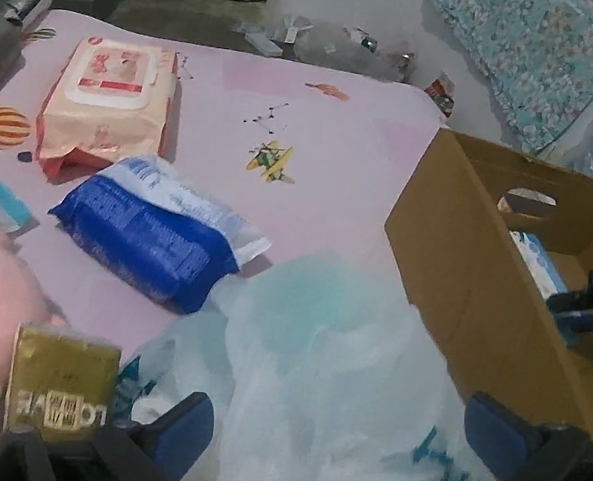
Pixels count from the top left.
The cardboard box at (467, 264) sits 12.2 inches from the camera.
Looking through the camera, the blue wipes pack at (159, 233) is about 11.5 inches away.
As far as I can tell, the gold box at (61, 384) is 7.8 inches from the camera.
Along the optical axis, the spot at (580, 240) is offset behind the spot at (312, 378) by 11.8 inches.
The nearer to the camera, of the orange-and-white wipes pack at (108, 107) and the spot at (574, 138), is the orange-and-white wipes pack at (108, 107).
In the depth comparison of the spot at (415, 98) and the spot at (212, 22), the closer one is the spot at (415, 98).
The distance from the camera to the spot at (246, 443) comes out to 6.6 inches.
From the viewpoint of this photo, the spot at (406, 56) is 71.4 inches away.
